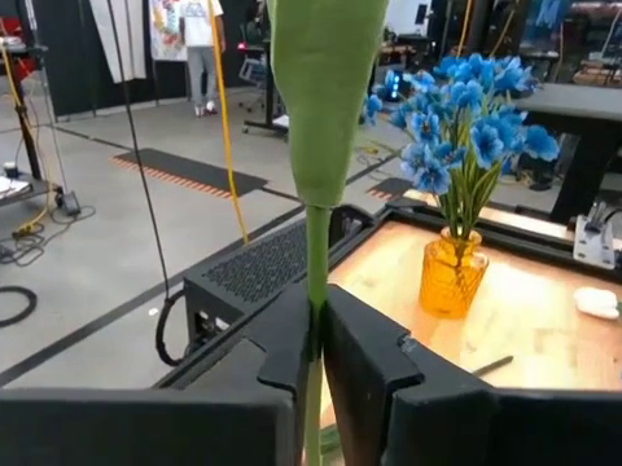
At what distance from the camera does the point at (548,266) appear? 656 mm
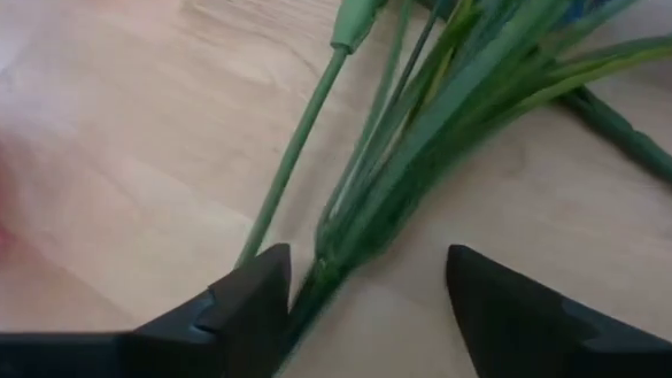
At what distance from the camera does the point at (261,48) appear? 149 mm
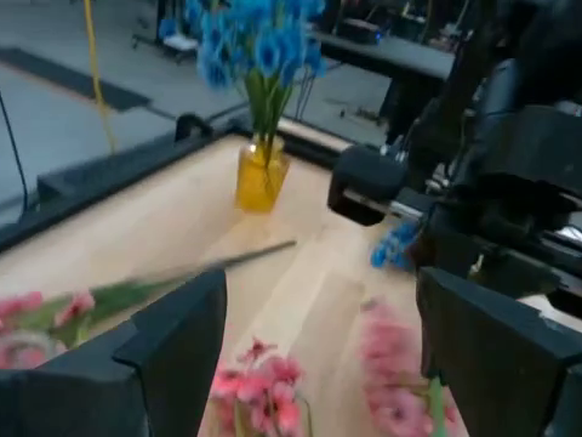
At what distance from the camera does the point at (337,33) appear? 1277 mm
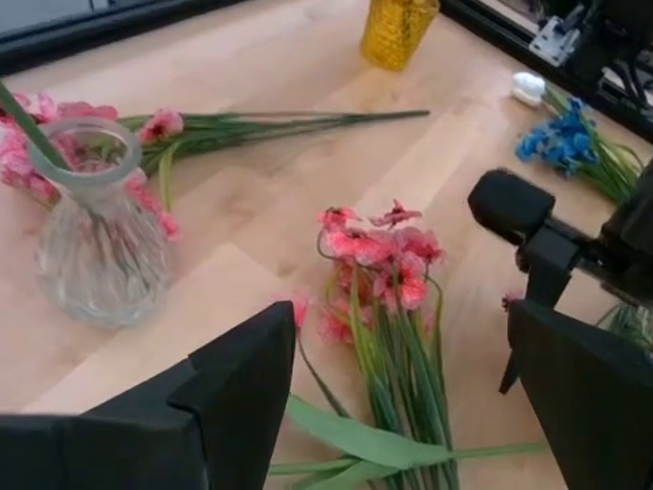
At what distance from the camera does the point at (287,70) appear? 440 mm
